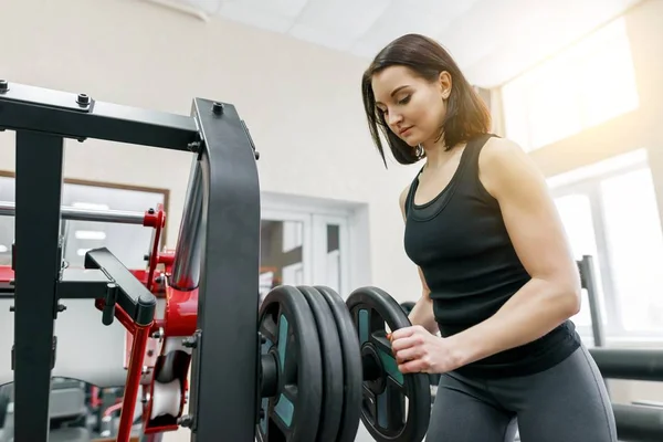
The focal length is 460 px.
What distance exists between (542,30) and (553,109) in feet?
1.80

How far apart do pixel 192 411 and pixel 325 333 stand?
0.20m

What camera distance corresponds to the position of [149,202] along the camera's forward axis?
7.36 feet

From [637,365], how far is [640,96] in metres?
1.78

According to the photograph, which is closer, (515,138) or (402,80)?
(402,80)

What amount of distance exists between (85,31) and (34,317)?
2.10 m

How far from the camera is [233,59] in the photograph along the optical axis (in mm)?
2662

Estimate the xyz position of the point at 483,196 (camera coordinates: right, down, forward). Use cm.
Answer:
(26, -4, 77)

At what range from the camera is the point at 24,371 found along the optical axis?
0.75 m

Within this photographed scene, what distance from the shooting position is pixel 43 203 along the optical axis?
66 cm

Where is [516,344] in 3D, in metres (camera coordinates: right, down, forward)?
(0.27, 0.18, 0.66)

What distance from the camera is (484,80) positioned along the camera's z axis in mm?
3375

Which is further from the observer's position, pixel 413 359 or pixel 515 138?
pixel 515 138

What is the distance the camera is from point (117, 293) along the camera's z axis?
0.87 meters

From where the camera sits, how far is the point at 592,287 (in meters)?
1.83

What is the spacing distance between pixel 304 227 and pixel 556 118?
1.82 m

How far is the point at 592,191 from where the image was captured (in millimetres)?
2834

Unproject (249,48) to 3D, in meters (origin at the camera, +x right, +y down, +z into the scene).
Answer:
(-0.49, -1.04, 2.74)

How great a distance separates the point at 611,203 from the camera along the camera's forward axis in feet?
8.93

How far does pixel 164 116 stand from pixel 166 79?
1927mm

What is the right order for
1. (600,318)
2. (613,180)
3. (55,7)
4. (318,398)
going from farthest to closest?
1. (613,180)
2. (55,7)
3. (600,318)
4. (318,398)

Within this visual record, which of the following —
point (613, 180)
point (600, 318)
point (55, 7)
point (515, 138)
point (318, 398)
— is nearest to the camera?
point (318, 398)

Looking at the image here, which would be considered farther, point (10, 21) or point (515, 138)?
point (515, 138)
